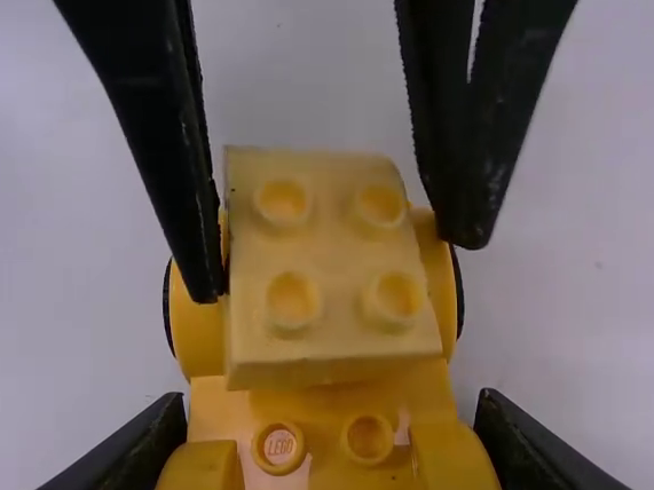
<question>Which is the closer of the two, the spot at (589,52) or the pale block at (318,253)?</question>
<answer>The pale block at (318,253).</answer>
<question>Which is the closer of the two, the spot at (582,465) or the spot at (313,117)?</question>
<answer>The spot at (582,465).</answer>
<question>Which is the closer of the two, the spot at (288,136) or the spot at (578,384)?</question>
<answer>The spot at (578,384).</answer>
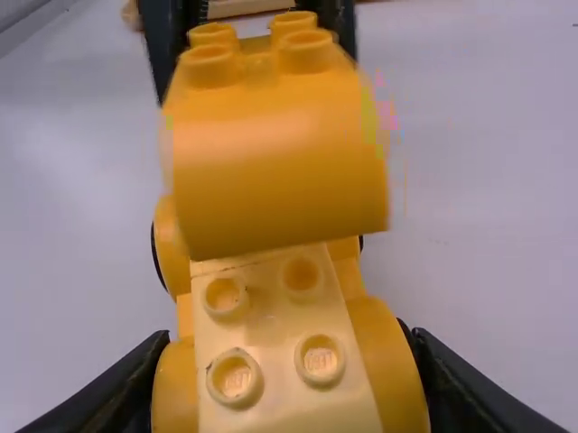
<question>Which is the closer of the two, the spot at (451,372) or the spot at (527,175)?</question>
<answer>The spot at (451,372).</answer>
<question>Which is the closer of the two, the curved block at (275,172) or the spot at (452,179)?</question>
<answer>The curved block at (275,172).</answer>
<question>Which is the closer of the two, the spot at (516,256) or the spot at (191,36)?</question>
<answer>The spot at (191,36).</answer>
